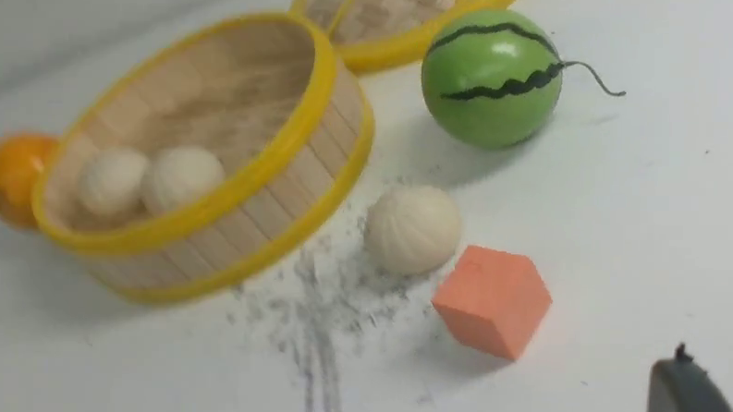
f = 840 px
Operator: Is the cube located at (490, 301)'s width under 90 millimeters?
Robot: yep
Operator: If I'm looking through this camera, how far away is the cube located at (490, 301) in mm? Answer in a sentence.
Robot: It's roughly 368 millimeters from the lens.
